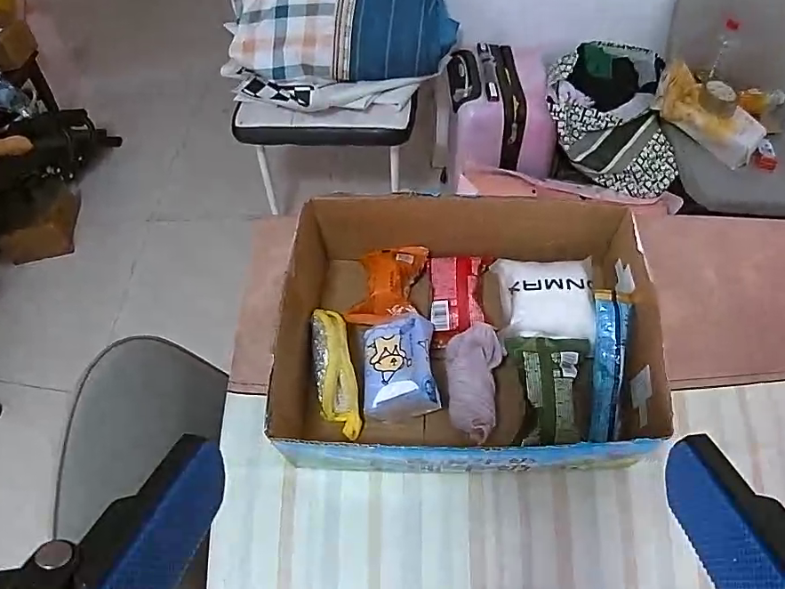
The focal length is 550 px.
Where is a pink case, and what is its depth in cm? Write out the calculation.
Position in the image: (500, 114)
Endpoints: (450, 111), (548, 111)
Apparent size = 548 - 450 = 98 px
Physical size: about 21.6 cm
Depth = focal length * physical size / apparent size = 550 * 21.6 / 98 = 121.2 cm
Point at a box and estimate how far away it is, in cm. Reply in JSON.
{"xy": [337, 230], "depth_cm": 58.4}
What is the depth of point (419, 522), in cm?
47.6
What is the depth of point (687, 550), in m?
0.456
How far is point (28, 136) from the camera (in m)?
1.375
